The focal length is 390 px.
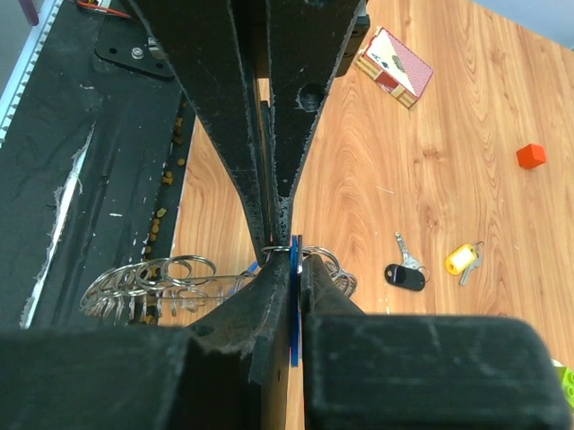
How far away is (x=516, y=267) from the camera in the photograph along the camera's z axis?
0.46m

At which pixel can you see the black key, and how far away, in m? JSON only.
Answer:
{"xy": [405, 277], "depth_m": 0.387}

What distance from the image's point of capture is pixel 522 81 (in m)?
0.59

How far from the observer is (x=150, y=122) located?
1.155 feet

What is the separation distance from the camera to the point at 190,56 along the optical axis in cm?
9.2

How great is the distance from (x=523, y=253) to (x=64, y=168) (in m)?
0.51

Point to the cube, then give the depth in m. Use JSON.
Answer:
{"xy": [530, 156], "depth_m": 0.506}

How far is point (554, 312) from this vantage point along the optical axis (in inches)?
17.88

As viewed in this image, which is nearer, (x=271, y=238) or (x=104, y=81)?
(x=271, y=238)

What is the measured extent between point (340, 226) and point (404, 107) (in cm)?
19.6

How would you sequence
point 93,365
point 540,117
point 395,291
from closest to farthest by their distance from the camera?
point 93,365 < point 395,291 < point 540,117

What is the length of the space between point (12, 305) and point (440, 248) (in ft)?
1.28

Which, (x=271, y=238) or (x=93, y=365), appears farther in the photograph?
(x=271, y=238)

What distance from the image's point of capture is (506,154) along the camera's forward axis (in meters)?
0.52

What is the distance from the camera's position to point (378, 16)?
0.51m

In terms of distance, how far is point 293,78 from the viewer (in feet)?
0.32

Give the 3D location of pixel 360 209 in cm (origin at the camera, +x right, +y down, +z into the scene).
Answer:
(7.7, -0.6, 40.2)

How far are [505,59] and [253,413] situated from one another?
2.278 feet

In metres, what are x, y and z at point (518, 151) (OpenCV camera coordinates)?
(0.330, -0.090, 0.523)
